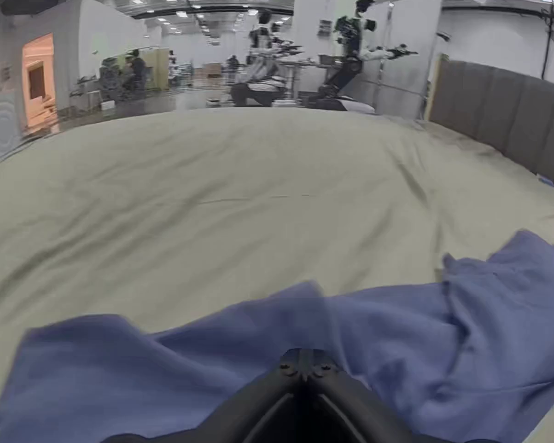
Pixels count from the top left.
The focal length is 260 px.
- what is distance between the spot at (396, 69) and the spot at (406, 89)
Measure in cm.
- 37.7 centimetres
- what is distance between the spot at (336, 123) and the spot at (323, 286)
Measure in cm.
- 66.2 centimetres
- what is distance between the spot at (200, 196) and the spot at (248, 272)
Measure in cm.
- 14.0 centimetres
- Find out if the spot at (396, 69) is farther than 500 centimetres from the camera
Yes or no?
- no
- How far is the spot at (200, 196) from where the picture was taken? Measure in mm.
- 296 millimetres
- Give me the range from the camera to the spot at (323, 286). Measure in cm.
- 18.4 centimetres
